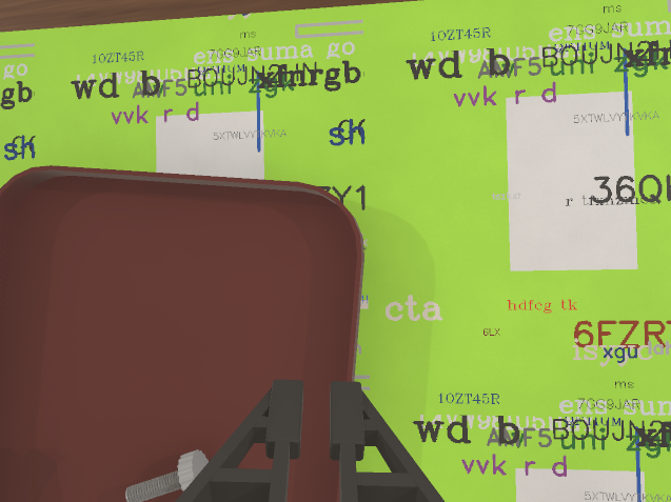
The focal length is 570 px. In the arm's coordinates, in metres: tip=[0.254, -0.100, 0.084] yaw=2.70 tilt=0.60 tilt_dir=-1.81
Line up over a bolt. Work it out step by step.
Bolt: at (169, 480)
Spot straight below the gripper: (347, 343)
Gap right in the image ≈ -0.073 m
Gap up in the image ≈ -0.061 m
Image right, in the arm's axes = (cos(yaw), sin(yaw)) = (cos(2.70), sin(2.70)) = (-0.904, 0.427)
Image up, in the arm's axes = (-sin(yaw), cos(yaw)) = (-0.427, -0.904)
Move = gap right * image right + gap up * image up = -0.073 * (-0.904, 0.427) + (-0.061) * (-0.427, -0.904) = (0.092, 0.024) m
Target = tip + move = (0.254, -0.100) + (0.092, 0.024) = (0.346, -0.076) m
Length of the move = sqrt(0.092^2 + 0.024^2) = 0.095 m
Lined up to begin with (within 0.02 m)? 0.095 >= 0.02, so no
